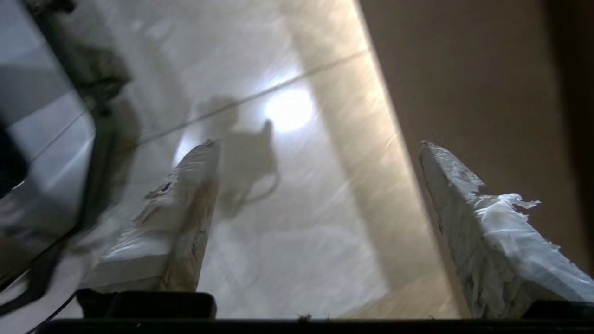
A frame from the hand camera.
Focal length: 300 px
[request] Estimate the distance from the camera to point x=240, y=185.
[reply] ~64.8 cm
[request] Is point x=255, y=189 in excess of 40 cm from the lens? Write 1 for yes and 0 for no.
[reply] 1
[request] Could you check if point x=406, y=195 is closer to the camera than 100 cm? Write 1 for yes and 0 for no.
[reply] 1
[request] Report the depth value at point x=299, y=131.
[reply] ~63.9 cm
[request] Using depth, how far is point x=240, y=185 from point x=299, y=131?
[reply] ~17.4 cm
[request] How far does point x=240, y=86 lie from the point of view of this shot?
[reply] ~61.2 cm
[request] Tell me the distance from the viewpoint to point x=363, y=220.
[reply] ~69.0 cm
